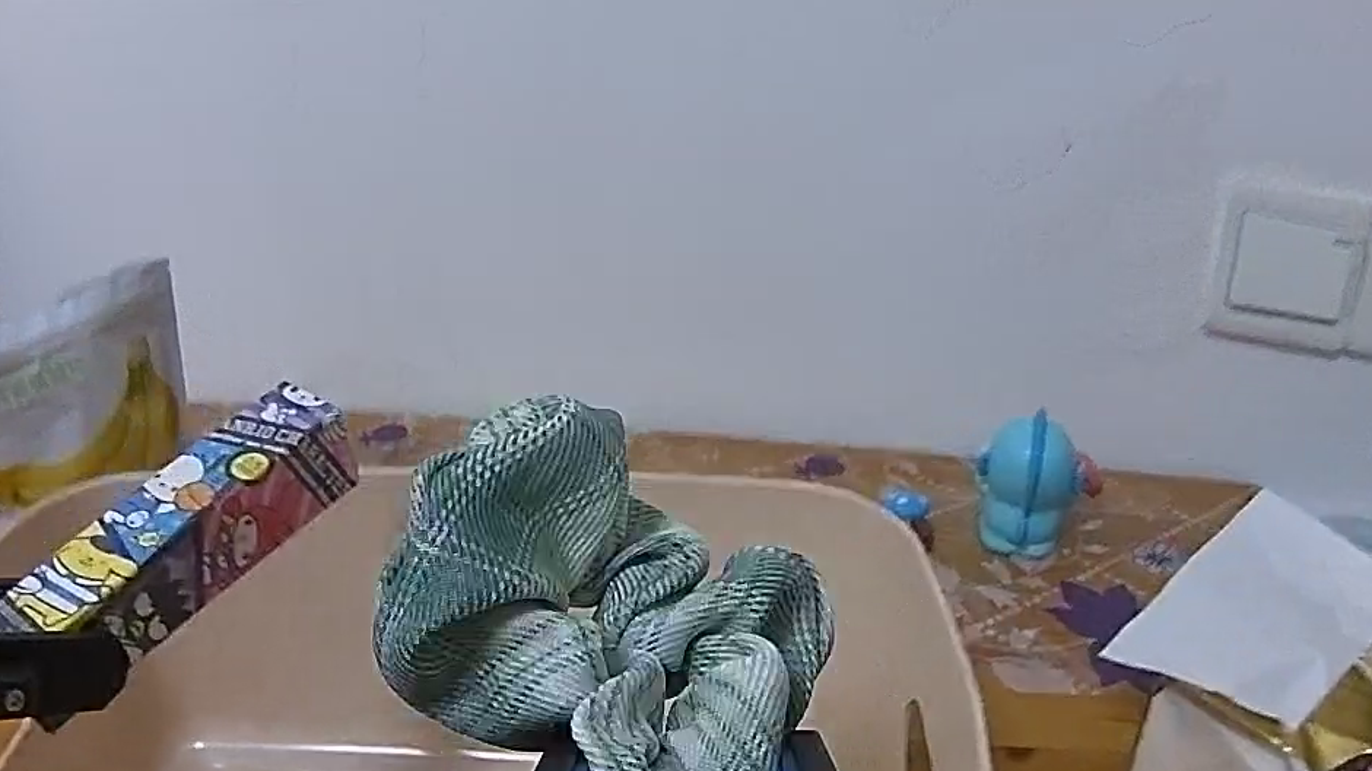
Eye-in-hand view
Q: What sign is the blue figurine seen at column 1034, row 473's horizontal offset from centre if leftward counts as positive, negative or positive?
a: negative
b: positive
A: a
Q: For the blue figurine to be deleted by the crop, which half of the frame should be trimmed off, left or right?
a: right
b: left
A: a
